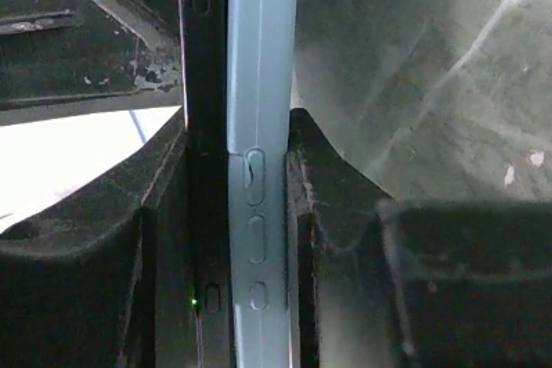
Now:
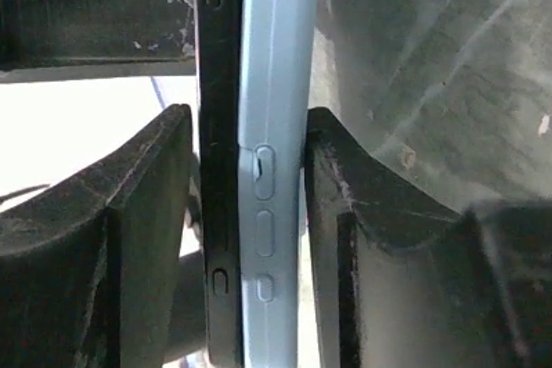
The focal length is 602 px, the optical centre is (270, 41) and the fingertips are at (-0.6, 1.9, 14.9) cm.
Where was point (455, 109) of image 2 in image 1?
[423, 154]
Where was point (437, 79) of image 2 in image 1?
[404, 124]
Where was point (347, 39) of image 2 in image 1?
[315, 78]
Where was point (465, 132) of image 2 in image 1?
[434, 176]
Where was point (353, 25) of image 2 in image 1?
[319, 66]
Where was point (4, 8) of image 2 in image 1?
out of view
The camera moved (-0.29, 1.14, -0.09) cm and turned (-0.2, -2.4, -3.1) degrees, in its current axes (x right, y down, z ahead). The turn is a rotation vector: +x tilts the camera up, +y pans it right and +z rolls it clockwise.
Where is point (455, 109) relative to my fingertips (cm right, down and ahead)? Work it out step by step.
Same point in image 1: (423, 154)
Lens distortion: small
With the camera's turn undone = (423, 154) rotated by (0.2, 2.4, 3.1) degrees = (444, 162)
Parallax in y = 162 - 109 = 53 px
Pixels from centre = 162 - 41 = 121 px
Depth = (focal length × move down - pixels from centre × move ahead) / parallax = (602 × 1.14 - 121 × (-0.09)) / 53 = (686.28 - (-10.89)) / 53 = 697.17 / 53 = 13.2 cm
Right of the camera = (x - centre x) × depth / focal length = (455 - 270) × 13.2 / 602 = 4.1 cm
Down from the camera = (y - centre y) × depth / focal length = (109 - 41) × 13.2 / 602 = 1.5 cm
Offset = (right, down, depth) - fingertips = (4.1, 1.5, 13.2) - (-0.6, 1.9, 14.9) = (4.7, -0.4, -1.7) cm
Between the fingers? maybe
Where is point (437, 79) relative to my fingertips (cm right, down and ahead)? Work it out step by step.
Same point in image 1: (404, 124)
Lens distortion: small
With the camera's turn undone = (404, 124) rotated by (0.2, 2.4, 3.1) degrees = (426, 131)
Parallax in y = 131 - 79 = 52 px
Pixels from centre = 131 - 41 = 90 px
Depth = (focal length × move down - pixels from centre × move ahead) / parallax = (602 × 1.14 - 90 × (-0.09)) / 52 = (686.28 - (-8.1)) / 52 = 694.38 / 52 = 13.4 cm
Right of the camera = (x - centre x) × depth / focal length = (437 - 270) × 13.4 / 602 = 3.7 cm
Down from the camera = (y - centre y) × depth / focal length = (79 - 41) × 13.4 / 602 = 0.8 cm
Offset = (right, down, depth) - fingertips = (3.7, 0.8, 13.4) - (-0.6, 1.9, 14.9) = (4.3, -1.1, -1.5) cm
Between the fingers? no
